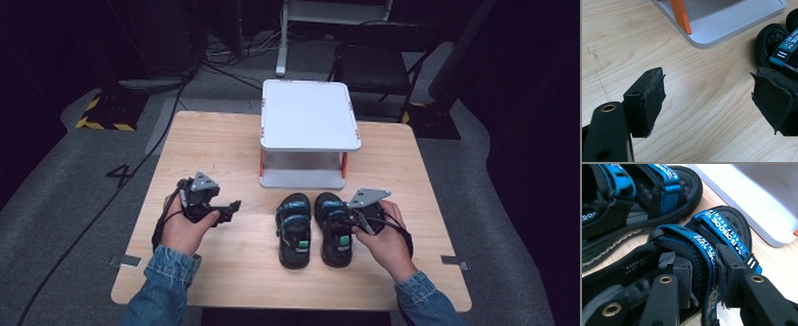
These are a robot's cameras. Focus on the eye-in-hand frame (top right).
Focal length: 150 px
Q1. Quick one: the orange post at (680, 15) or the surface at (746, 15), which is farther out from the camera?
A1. The surface at (746, 15)

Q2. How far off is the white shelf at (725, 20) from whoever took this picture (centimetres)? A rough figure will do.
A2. Approx. 27 centimeters

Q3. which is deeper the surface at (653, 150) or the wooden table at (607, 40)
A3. The wooden table at (607, 40)

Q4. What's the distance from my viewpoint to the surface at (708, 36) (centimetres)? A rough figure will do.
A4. Approx. 24 centimeters

